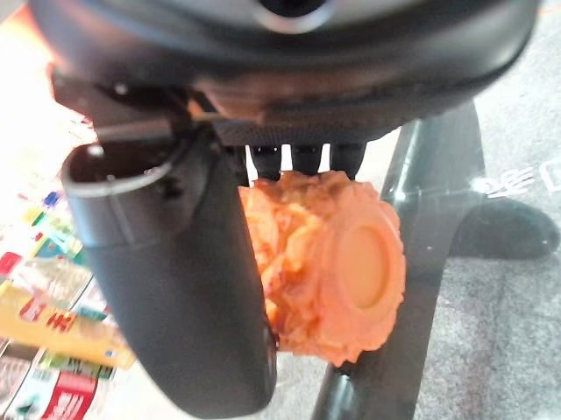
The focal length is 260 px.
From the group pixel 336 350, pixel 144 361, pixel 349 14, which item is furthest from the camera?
pixel 336 350

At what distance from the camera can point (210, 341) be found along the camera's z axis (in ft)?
0.204

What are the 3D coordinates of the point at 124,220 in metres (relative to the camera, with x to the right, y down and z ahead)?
(-0.027, 0.000, 0.045)

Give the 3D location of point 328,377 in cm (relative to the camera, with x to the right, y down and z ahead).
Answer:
(2.5, 8.1, 13.5)

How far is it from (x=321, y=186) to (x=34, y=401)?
16.91 inches

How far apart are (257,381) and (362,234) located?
0.195 feet

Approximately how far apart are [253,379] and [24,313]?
391mm

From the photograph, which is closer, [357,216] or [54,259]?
[357,216]

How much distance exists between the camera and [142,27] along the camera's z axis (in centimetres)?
4.0

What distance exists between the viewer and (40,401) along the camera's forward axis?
30.7 cm

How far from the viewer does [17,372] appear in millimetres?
310

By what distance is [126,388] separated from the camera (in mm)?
344

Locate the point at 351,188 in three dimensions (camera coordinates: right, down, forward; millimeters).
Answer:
(27, -11, 100)

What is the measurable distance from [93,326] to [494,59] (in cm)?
44.9

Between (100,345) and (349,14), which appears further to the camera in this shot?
(100,345)

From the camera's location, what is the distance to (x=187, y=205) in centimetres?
4.8

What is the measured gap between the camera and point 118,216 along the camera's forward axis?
45mm

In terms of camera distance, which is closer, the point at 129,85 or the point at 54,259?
the point at 129,85

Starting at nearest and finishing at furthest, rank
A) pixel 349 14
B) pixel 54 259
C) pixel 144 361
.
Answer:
1. pixel 349 14
2. pixel 144 361
3. pixel 54 259

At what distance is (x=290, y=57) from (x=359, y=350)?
0.095m

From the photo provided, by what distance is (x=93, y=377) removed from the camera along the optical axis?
35.5 cm

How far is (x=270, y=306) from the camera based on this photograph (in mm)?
88

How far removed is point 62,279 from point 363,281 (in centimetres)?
38.7
